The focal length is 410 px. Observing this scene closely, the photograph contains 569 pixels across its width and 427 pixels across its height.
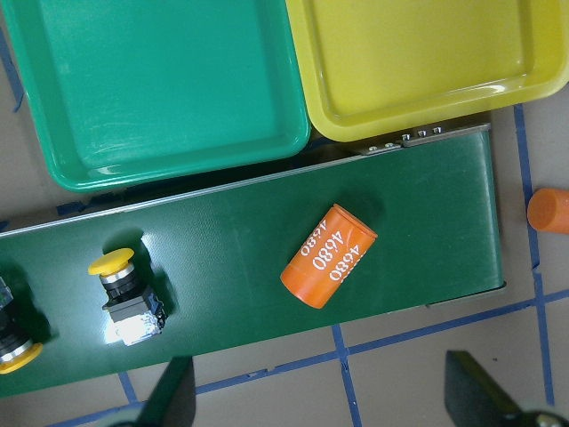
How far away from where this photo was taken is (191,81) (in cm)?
40.0

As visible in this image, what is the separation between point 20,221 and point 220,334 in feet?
0.78

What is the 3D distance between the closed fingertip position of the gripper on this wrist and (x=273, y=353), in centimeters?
32.7

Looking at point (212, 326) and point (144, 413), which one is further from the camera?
point (212, 326)

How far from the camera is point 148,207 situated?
0.36 metres

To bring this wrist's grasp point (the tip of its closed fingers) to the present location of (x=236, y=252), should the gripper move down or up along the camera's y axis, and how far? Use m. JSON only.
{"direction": "up", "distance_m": 0.023}

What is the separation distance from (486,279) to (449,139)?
0.453 feet

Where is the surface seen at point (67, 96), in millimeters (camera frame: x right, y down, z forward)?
(-209, -112, 394)

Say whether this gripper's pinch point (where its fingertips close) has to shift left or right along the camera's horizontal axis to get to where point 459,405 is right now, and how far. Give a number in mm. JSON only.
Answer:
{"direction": "right", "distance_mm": 44}

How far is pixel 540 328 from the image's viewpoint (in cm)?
48.6

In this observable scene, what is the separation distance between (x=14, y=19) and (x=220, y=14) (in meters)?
0.18

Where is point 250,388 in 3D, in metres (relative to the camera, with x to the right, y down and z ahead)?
(-0.042, 0.202, 0.478)

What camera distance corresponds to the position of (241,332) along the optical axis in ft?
1.27

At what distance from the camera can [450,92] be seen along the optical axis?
417 millimetres

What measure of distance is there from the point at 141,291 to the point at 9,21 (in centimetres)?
26.5

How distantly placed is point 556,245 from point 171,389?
0.48 meters

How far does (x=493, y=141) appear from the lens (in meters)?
0.43

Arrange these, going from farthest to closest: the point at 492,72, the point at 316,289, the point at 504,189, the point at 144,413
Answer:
the point at 504,189
the point at 492,72
the point at 316,289
the point at 144,413

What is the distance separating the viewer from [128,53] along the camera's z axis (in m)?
0.39

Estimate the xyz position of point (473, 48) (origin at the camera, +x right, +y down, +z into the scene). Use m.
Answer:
(0.186, -0.164, 0.410)

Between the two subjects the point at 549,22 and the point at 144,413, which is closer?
the point at 144,413

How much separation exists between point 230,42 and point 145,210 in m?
0.18

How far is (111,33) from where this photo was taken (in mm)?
385

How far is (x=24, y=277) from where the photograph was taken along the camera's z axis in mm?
364

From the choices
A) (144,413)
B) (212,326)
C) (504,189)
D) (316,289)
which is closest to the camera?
(144,413)

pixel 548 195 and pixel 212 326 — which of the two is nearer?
pixel 212 326

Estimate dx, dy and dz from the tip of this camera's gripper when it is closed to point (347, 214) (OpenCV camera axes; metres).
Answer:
(0.038, -0.057, 0.181)
